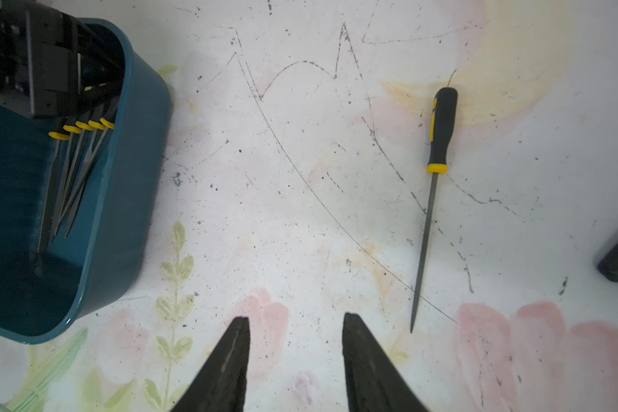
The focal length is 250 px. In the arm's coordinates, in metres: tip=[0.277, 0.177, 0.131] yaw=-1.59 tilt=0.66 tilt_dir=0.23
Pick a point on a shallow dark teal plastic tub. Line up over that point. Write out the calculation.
Shallow dark teal plastic tub: at (21, 294)
Where the gripper would land: (320, 278)
Offset right in the picture ~ -0.279 m
Offset up in the picture ~ -0.021 m
Picture right, in the arm's axes = (cos(yaw), sin(yaw)) = (cos(-1.59), sin(-1.59)) = (-0.019, -1.000)
Picture up, in the arm's axes = (-sin(yaw), cos(yaw)) = (1.000, -0.019)
Move = offset right * picture right + offset up * picture up = -0.279 * (-0.019, -1.000) + (-0.021) * (1.000, -0.019) = (-0.016, 0.279) m
New position = tip + move = (0.277, 0.177) + (-0.016, 0.279) = (0.261, 0.456) m
Length of the move = sqrt((-0.016)**2 + 0.279**2) = 0.279 m
Lined up before moving (within 0.02 m)? 0.279 >= 0.02, so no
